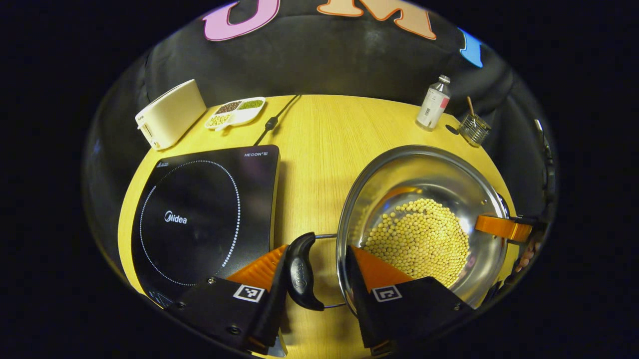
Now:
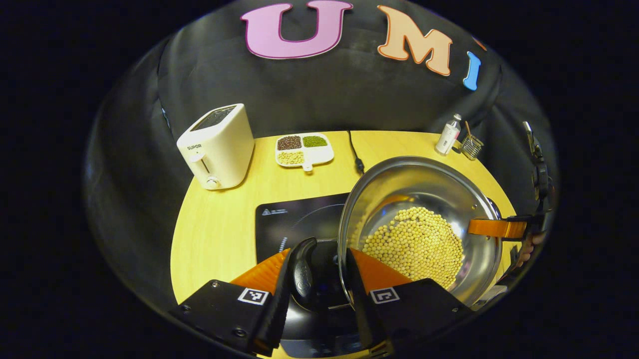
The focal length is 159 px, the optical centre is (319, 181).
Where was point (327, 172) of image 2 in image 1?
[240, 132]
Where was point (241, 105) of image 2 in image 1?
[191, 81]
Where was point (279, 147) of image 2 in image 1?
[217, 112]
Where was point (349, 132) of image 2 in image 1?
[298, 96]
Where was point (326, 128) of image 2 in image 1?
[277, 94]
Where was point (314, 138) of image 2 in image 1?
[253, 102]
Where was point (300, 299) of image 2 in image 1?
on the gripper
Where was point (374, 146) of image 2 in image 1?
[316, 110]
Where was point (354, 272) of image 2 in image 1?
on the gripper
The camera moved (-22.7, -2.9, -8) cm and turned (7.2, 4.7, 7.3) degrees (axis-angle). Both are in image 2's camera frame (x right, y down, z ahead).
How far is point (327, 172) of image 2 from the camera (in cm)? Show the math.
Same point in image 1: (240, 132)
Lens distortion: too large to triangulate
Depth by eye ≈ 37.0 cm
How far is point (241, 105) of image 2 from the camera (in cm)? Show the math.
Same point in image 1: (191, 81)
Lens distortion: too large to triangulate
Depth by eye ≈ 32.2 cm
